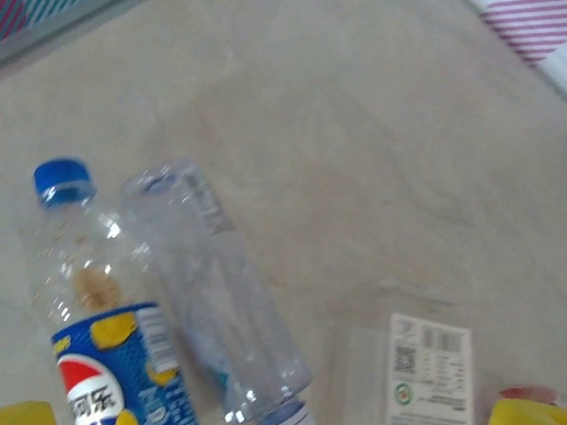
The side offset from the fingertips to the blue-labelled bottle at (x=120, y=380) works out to 70 millimeters left.
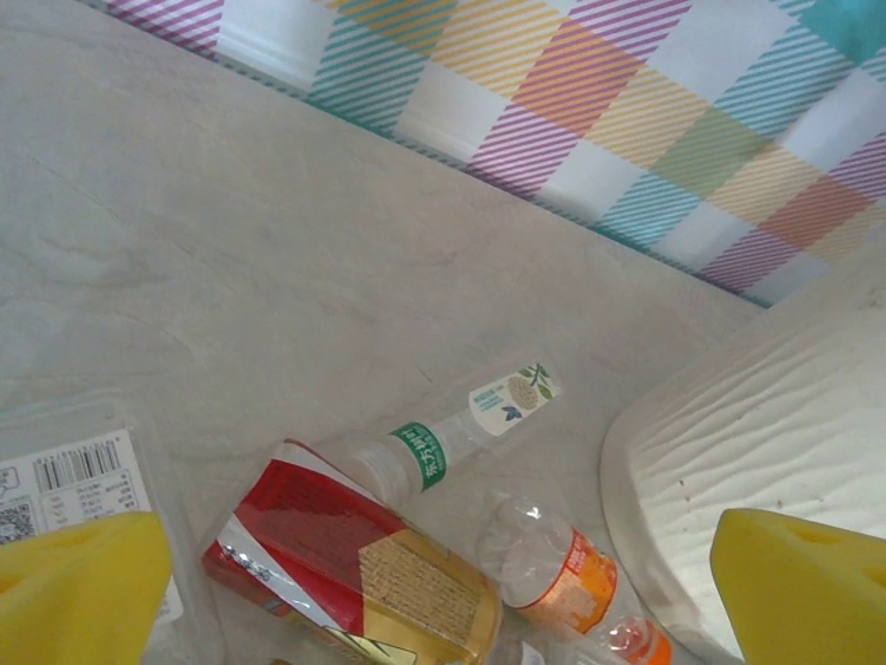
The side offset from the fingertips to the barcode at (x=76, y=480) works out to 149 millimeters left.
